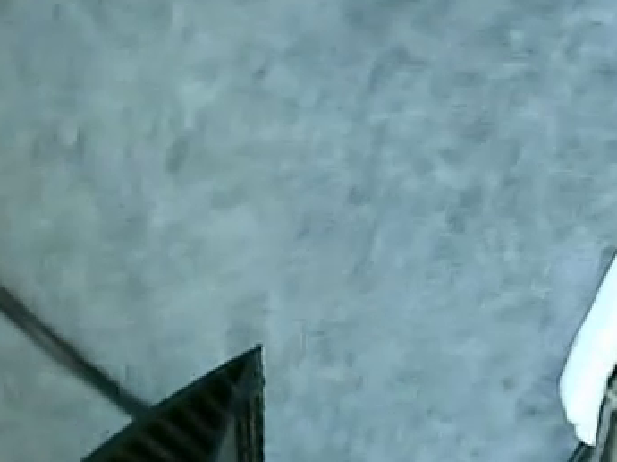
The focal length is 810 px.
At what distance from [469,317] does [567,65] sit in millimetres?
72

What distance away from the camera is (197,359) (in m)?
0.248

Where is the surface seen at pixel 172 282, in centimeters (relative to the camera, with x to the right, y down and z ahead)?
(-4.1, 1.5, 24.2)

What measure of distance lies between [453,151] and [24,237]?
0.133m

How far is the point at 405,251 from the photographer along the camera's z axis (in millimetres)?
222

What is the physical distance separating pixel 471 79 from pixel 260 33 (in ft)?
0.182

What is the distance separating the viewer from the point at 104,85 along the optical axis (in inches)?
8.89

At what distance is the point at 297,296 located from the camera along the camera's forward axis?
0.767 feet

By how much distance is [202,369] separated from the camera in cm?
24.9

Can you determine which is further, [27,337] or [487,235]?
[27,337]

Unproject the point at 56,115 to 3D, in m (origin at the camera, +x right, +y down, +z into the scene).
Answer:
(-0.072, -0.033, 0.232)

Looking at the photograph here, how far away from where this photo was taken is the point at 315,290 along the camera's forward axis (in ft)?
0.760

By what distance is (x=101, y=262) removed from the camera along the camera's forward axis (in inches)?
9.65

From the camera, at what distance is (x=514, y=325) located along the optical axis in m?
0.222

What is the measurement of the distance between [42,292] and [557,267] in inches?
6.12

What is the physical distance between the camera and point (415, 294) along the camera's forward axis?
225 mm

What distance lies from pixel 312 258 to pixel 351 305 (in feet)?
0.058

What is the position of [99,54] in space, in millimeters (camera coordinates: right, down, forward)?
(-57, -48, 223)

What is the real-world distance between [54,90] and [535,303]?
14.6 cm

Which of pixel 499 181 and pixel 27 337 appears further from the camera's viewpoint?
pixel 27 337
